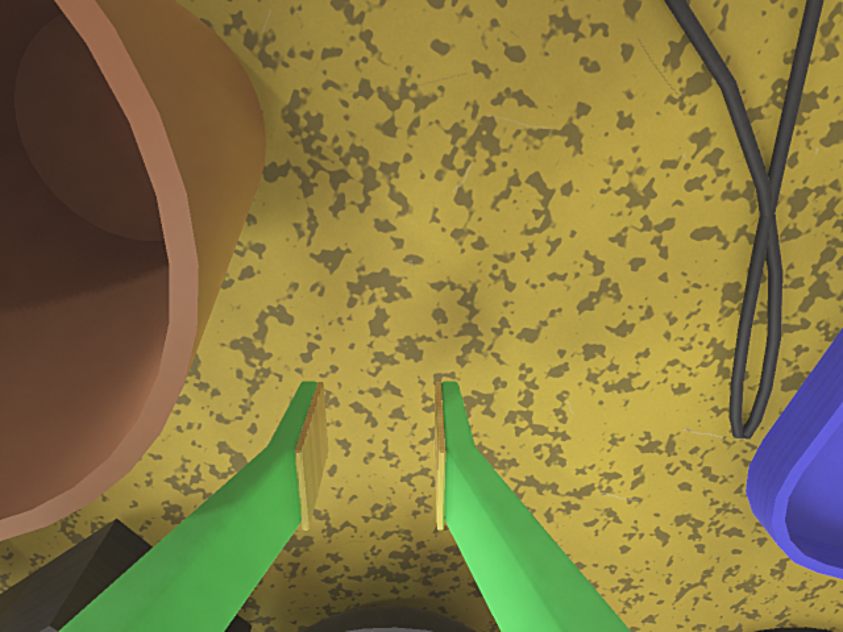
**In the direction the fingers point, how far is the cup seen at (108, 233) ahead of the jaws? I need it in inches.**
0.7 in

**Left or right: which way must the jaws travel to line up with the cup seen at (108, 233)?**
Left

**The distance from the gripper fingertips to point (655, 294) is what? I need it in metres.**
0.085 m

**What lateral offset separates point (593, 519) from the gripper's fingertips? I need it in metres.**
Right 0.070 m

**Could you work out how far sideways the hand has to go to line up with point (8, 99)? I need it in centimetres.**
Left 8.4 cm

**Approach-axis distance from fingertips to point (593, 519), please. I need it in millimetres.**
28 mm

